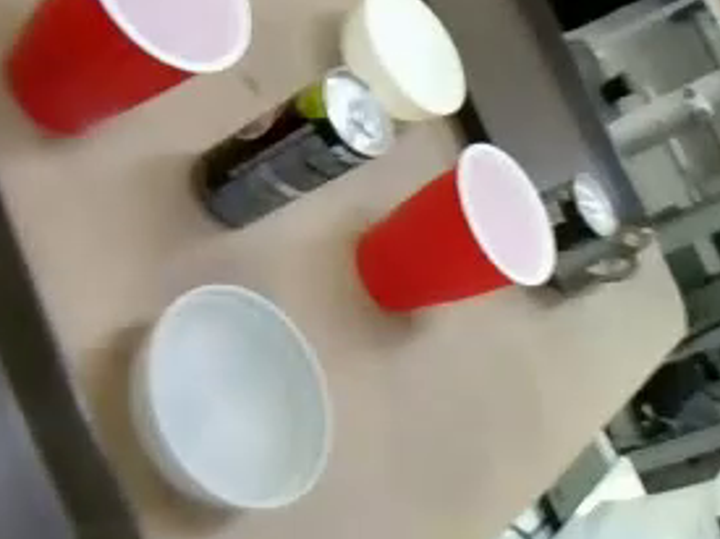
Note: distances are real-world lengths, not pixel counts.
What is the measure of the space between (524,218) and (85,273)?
0.967ft

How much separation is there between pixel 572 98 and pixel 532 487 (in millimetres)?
474

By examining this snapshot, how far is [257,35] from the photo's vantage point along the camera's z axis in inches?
24.24

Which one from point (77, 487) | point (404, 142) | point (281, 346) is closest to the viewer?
point (77, 487)

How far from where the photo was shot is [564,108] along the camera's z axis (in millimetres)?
971

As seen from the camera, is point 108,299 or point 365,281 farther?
point 365,281

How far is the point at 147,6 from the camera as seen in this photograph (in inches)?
17.36

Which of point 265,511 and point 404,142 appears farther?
point 404,142

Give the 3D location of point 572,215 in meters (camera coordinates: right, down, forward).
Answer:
(0.187, -0.047, 0.822)

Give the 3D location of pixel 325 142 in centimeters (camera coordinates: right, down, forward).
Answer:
(-1.8, -6.5, 48.3)

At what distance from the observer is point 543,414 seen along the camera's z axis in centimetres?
75.2

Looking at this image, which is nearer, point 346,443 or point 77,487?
point 77,487

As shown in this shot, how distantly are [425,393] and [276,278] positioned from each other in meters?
0.146

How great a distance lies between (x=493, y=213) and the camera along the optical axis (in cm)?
58.6

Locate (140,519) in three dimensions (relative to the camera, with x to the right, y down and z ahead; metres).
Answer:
(-0.099, 0.109, 0.402)

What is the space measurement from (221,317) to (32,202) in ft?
0.392

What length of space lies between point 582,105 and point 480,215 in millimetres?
495

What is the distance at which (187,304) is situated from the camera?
0.479 metres

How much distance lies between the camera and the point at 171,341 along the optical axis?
18.80 inches

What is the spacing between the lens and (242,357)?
507 mm

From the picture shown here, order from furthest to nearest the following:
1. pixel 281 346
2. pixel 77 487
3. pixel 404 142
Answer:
pixel 404 142 > pixel 281 346 > pixel 77 487

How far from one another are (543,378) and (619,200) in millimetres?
319

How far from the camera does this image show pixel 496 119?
32.76 inches
